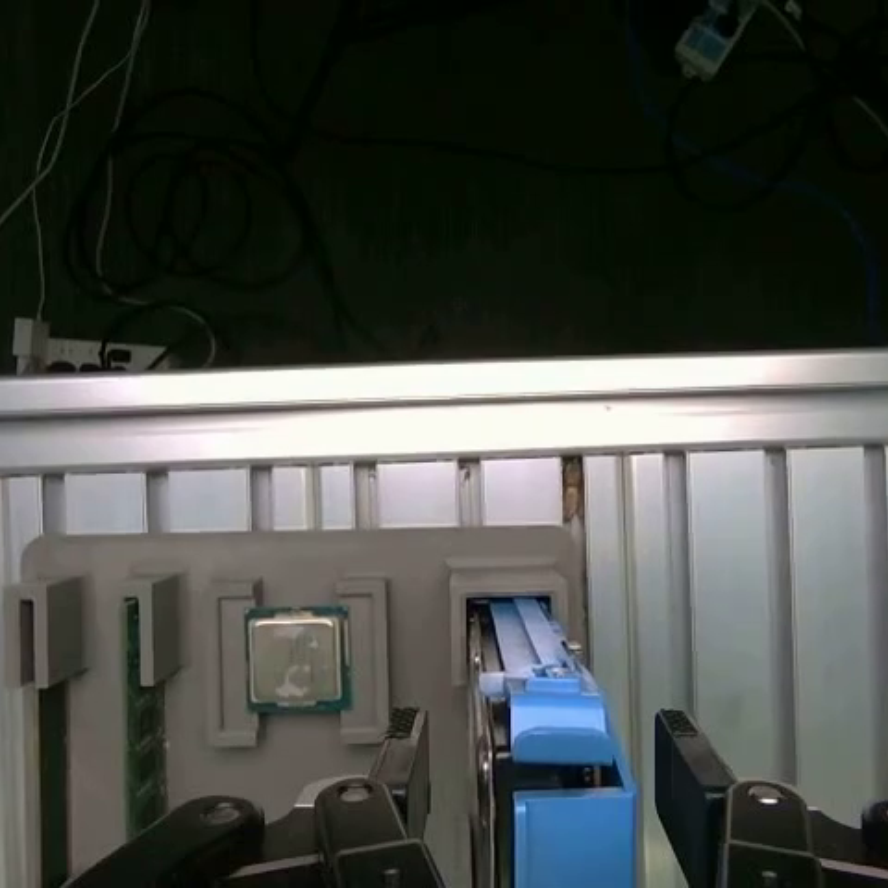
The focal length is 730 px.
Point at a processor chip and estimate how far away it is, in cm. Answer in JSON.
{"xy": [296, 659], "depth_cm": 25.9}
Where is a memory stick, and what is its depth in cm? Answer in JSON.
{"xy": [143, 739], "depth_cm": 25.2}
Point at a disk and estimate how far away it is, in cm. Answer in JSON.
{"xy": [550, 739], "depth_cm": 12.3}
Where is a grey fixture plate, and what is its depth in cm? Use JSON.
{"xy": [404, 557], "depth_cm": 27.3}
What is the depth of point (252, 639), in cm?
25.9
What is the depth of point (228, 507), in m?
0.279
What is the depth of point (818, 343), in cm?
112.6
